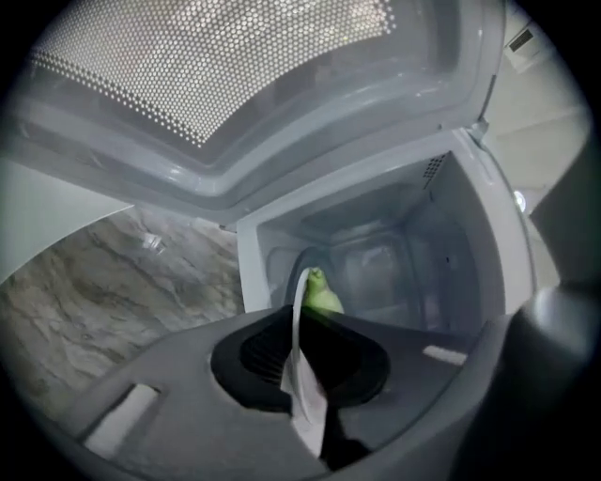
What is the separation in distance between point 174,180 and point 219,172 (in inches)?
1.22

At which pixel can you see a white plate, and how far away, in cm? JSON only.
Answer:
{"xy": [296, 324], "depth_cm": 10.1}

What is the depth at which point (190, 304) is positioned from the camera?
9.6 cm

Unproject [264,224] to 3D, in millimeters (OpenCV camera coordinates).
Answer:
(-32, -15, 128)

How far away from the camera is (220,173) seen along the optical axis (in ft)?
0.262

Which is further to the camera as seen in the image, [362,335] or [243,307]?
[243,307]

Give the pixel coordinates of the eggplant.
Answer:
[322, 295]

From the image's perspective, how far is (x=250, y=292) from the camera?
120 millimetres

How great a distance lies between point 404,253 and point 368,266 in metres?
0.085

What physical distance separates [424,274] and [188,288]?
1.134 feet

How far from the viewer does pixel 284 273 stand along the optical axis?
14.1cm

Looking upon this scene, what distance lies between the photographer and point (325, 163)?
0.084 meters

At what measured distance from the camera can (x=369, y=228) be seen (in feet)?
0.931

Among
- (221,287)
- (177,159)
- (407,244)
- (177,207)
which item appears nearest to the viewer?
(177,159)

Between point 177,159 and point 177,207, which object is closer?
point 177,159

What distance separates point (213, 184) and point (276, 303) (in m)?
0.108

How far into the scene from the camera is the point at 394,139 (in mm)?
66

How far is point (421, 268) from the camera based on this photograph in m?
0.219

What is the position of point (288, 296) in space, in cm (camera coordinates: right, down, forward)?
(-1.1, 5.6, 13.6)
